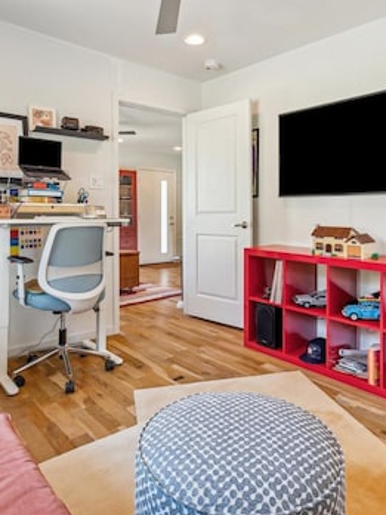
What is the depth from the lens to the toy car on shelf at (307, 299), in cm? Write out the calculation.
Opposite edges: (292, 299), (325, 299)
True size across the view ~ 24.3 cm
Size in the image = 325 - 292 = 33 px
Focal length ~ 390 px
Distance from the camera = focal length * true size / size in the image = 390 * 24.3 / 33 = 287.2 cm
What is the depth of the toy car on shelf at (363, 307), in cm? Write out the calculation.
Opposite edges: (341, 310), (380, 311)
True size across the view ~ 24.7 cm
Size in the image = sqrt((380 - 341)**2 + (311 - 310)**2) = 39 px
Distance from the camera = focal length * true size / size in the image = 390 * 24.7 / 39 = 247.0 cm
